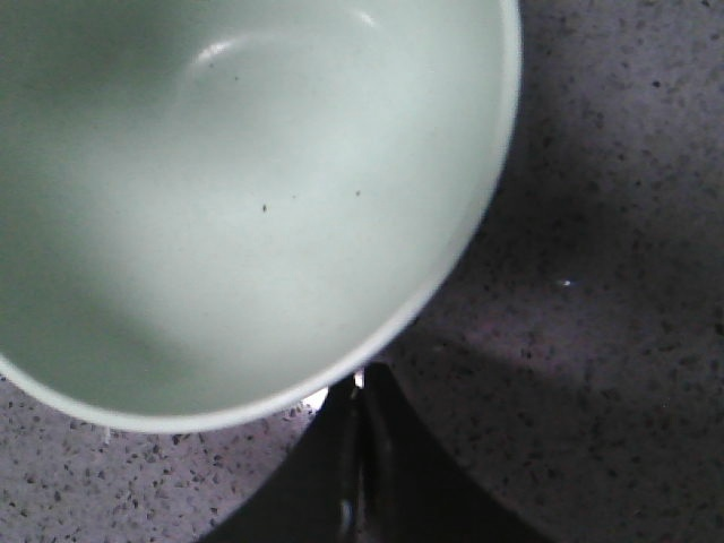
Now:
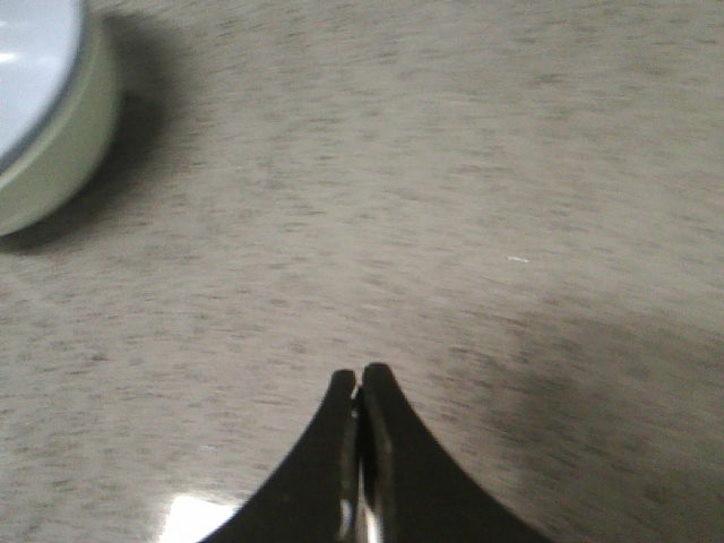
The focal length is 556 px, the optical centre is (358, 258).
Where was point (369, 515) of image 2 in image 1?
moved
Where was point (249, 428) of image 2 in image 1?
out of view
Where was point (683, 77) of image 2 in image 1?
out of view
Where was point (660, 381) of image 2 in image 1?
out of view
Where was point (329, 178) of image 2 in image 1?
out of view
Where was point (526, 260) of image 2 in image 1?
out of view
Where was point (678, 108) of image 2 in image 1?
out of view
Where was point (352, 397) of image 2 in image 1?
on the gripper
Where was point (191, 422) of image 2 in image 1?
out of view
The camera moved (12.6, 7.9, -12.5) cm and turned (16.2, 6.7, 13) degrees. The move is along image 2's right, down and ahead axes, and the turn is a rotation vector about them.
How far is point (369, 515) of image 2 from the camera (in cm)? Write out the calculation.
In image 1: it moved, so can't triangulate
Depth ≈ 9.5 cm
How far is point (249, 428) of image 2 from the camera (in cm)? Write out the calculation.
In image 1: out of view, so can't triangulate
Depth ≈ 21.5 cm
